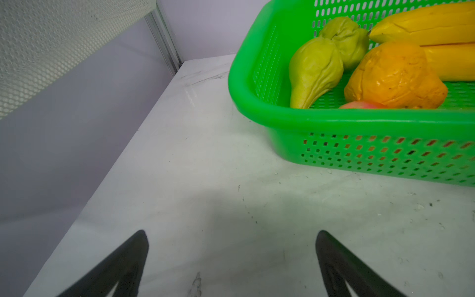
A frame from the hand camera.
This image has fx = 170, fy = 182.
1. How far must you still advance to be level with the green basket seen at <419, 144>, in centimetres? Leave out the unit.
4.1
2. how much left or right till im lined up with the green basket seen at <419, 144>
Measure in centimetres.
13.1 to the right
